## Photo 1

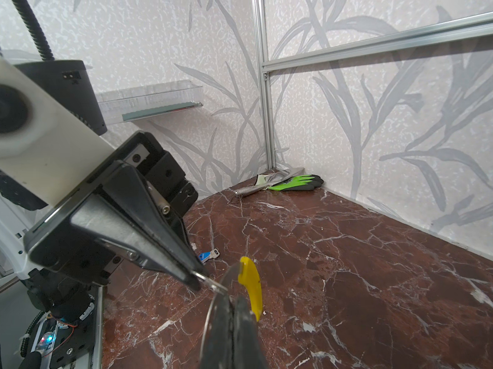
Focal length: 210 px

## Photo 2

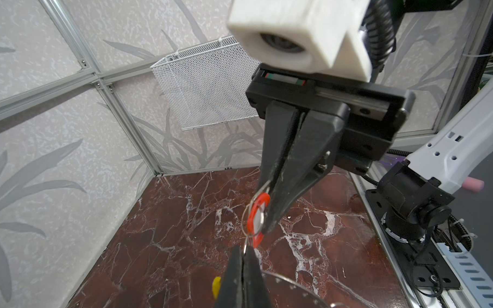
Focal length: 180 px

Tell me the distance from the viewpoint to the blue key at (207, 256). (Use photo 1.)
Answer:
53.6 cm
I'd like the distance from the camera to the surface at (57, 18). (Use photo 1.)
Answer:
50.1 cm
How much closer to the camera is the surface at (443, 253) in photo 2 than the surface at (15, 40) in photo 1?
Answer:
13.1 cm
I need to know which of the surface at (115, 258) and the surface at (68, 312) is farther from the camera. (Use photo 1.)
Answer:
The surface at (68, 312)
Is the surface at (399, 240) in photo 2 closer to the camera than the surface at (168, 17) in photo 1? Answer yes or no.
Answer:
Yes
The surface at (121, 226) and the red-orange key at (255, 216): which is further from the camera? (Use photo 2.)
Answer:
The surface at (121, 226)
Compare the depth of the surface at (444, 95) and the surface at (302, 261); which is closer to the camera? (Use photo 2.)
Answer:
The surface at (302, 261)
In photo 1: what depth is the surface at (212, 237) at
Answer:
60.5 cm
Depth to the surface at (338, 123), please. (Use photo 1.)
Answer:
66.3 cm
